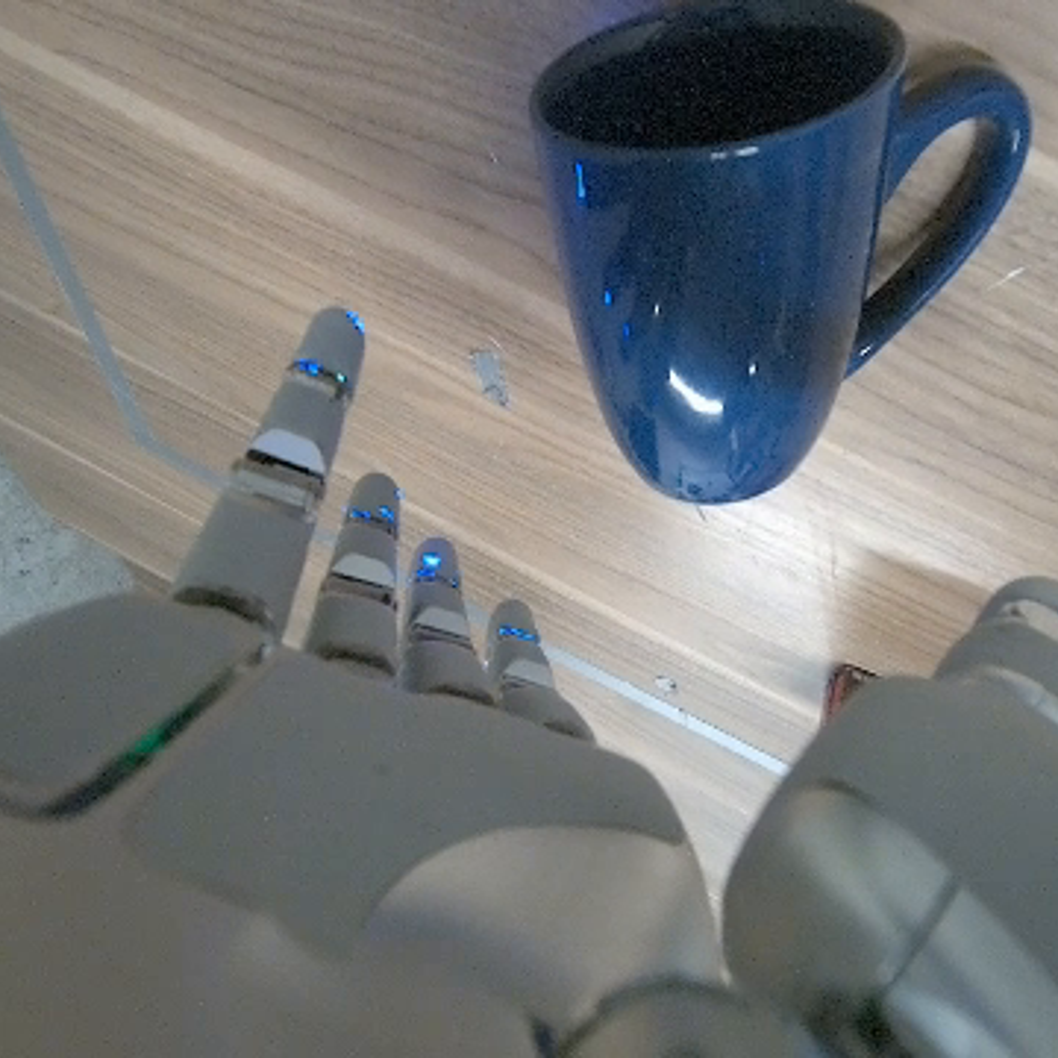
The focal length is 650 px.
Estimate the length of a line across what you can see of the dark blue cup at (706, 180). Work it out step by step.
Real size ≈ 11.5 cm
Endpoints: (558, 59), (892, 333)
Size in pixels = √((892 - 558)² + (333 - 59)²) = 432 px
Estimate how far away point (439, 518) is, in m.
0.405
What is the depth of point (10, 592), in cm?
71.9
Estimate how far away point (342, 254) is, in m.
0.286
